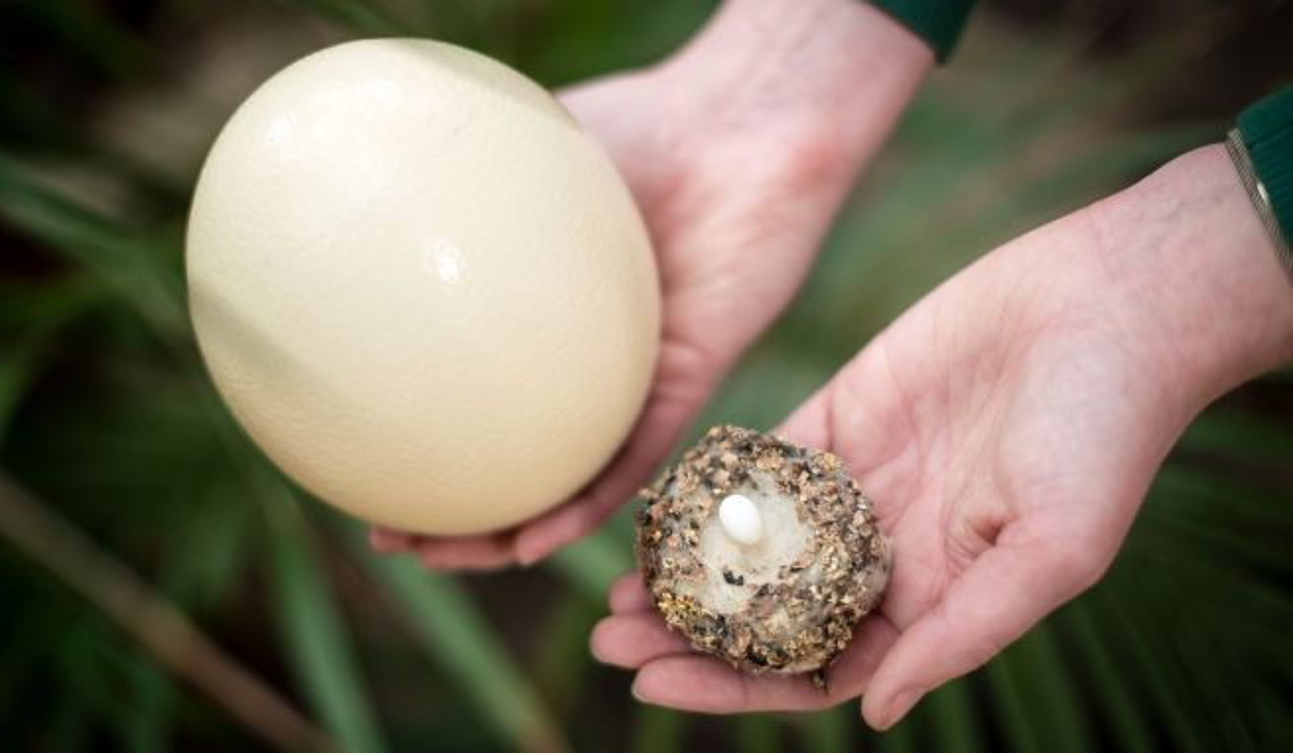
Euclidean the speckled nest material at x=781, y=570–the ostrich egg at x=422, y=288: 11.7 centimetres
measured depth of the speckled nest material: 42.8 centimetres
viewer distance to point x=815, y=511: 43.3 centimetres
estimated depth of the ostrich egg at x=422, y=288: 42.5 centimetres
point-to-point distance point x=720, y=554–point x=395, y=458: 9.1 centimetres
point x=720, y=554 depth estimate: 43.6 centimetres
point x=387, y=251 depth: 42.3 centimetres
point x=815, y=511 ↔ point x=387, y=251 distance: 13.0 centimetres
